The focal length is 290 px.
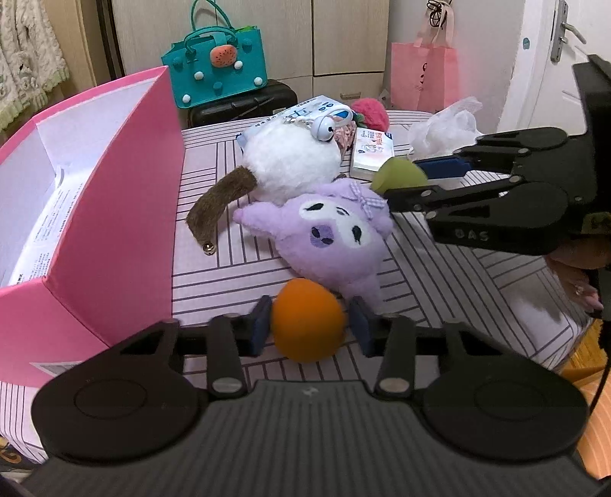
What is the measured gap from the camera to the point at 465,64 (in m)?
0.653

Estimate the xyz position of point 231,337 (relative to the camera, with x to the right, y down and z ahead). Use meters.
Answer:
(-0.025, 0.033, 0.087)

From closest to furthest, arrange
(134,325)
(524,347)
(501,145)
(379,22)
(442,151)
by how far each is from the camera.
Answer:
(134,325) < (524,347) < (501,145) < (442,151) < (379,22)

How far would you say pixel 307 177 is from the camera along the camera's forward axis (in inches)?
7.96

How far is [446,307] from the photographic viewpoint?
17.2cm

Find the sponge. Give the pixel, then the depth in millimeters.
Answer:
[399, 178], 217 millimeters

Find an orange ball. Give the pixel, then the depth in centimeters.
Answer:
[307,325], 12.7 centimeters

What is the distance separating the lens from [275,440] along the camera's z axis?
4.4cm

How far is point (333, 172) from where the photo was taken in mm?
214

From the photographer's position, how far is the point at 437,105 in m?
0.758

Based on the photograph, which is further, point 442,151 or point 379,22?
point 379,22

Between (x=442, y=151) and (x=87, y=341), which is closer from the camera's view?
(x=87, y=341)

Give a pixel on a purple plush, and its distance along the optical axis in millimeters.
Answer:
[332,241], 168 millimeters

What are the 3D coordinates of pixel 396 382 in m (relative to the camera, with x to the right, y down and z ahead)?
(0.022, 0.036, 0.061)

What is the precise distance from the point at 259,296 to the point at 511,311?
0.182m

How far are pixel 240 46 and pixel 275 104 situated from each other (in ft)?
0.724

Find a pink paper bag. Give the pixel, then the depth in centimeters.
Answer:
(424, 77), 78.0 centimeters

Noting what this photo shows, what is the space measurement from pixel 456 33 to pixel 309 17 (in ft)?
1.709

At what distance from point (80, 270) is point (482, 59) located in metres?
0.930

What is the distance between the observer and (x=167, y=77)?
9.06 inches

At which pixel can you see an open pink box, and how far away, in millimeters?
[115, 191], 114 millimeters

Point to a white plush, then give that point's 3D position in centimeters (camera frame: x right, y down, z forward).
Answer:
(290, 161), at (-1.3, -5.3, 19.6)

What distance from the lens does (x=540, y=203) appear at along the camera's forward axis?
0.108m
